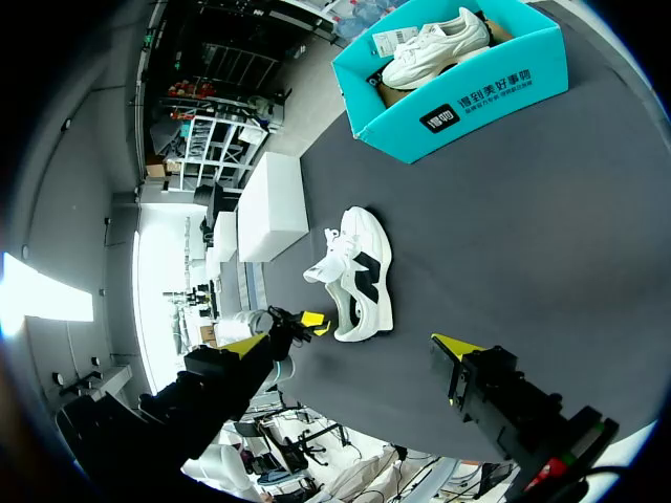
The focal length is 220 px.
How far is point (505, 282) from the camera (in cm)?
28.8
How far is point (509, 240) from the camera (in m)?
0.284
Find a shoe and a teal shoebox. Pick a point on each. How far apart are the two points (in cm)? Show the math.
Shoe: at (352, 269), depth ~ 42.9 cm
Teal shoebox: at (417, 125), depth ~ 29.8 cm
Offset across the image ~ 25.9 cm
Depth offset = 42.9 - 29.8 = 13.1 cm
Total distance = sqrt(offset across the image**2 + depth offset**2) = sqrt(25.9**2 + 13.1**2) = 29.0 cm
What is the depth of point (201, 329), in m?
3.457
